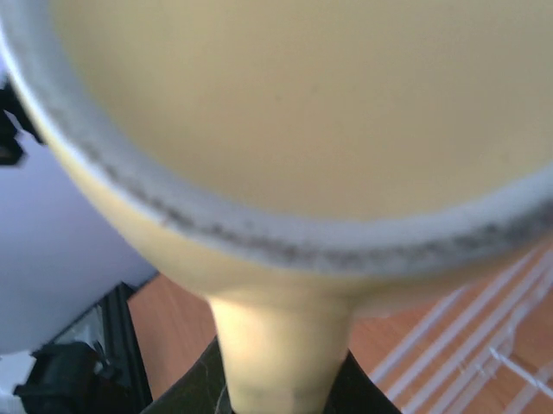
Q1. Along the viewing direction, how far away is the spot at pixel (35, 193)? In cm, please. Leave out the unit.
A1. 62.8

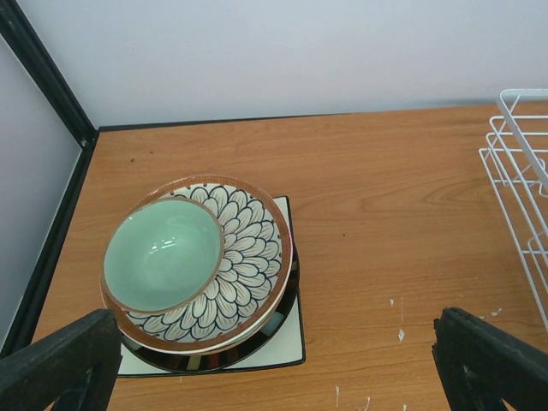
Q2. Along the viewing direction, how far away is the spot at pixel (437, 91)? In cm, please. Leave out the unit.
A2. 58.4

